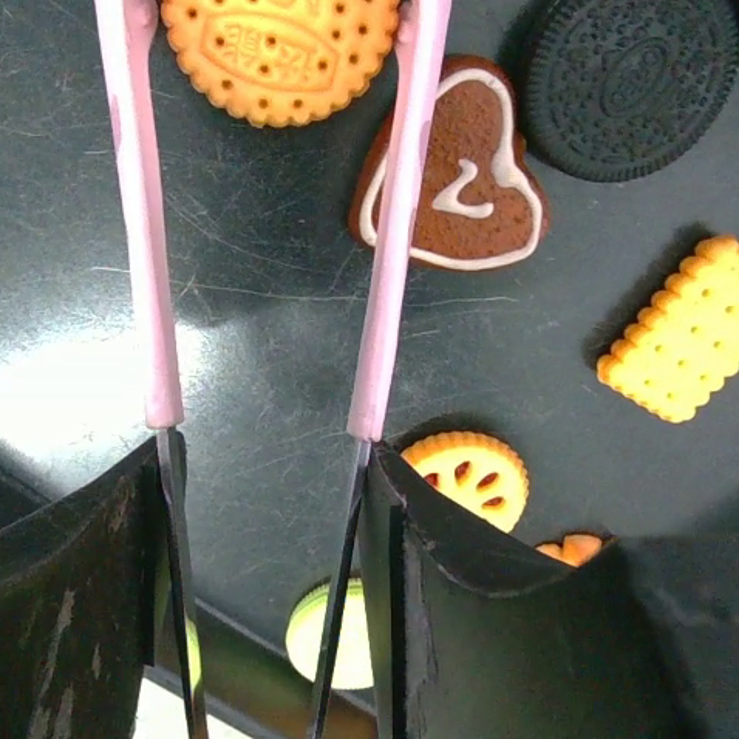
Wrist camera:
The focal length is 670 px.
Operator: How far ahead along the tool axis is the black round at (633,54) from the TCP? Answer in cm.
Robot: 5.8 cm along the approach axis.
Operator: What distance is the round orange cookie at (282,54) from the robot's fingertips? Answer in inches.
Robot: The fingertips are 3.3 in from the round orange cookie at (282,54).
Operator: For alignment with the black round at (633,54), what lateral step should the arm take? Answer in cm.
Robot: About 7.6 cm to the right.
